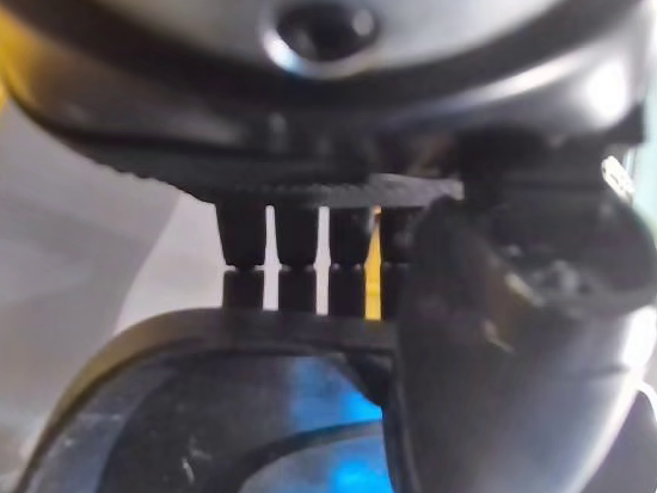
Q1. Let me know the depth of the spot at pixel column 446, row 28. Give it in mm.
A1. 44

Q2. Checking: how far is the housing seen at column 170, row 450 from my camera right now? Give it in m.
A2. 0.07

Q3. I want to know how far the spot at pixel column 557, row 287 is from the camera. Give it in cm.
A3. 4

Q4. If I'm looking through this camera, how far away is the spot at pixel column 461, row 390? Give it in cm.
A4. 5

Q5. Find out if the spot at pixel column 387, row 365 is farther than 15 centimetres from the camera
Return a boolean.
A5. false

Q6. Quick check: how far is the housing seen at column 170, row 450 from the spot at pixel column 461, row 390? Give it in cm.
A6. 6

